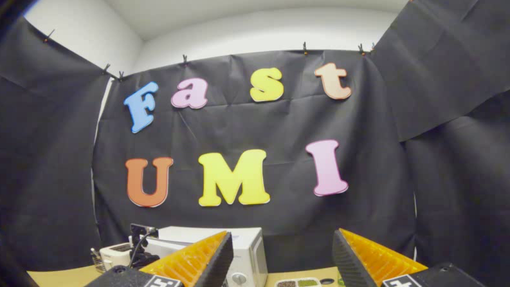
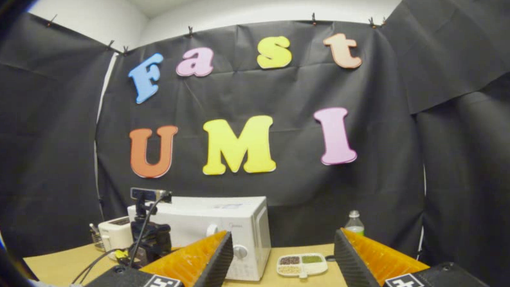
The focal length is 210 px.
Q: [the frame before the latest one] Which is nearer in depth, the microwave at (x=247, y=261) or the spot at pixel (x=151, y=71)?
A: The closer one is the microwave at (x=247, y=261).
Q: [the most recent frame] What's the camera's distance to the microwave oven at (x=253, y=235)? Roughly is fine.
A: It's 0.49 m away.
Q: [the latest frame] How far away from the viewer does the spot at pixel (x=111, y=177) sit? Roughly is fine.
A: Close to 0.91 m.
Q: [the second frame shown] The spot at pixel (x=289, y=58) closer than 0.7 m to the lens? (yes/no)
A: No.
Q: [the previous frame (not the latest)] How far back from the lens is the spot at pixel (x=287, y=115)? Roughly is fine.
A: Around 1.06 m.
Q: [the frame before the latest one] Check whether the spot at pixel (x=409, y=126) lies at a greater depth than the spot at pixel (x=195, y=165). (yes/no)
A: No.
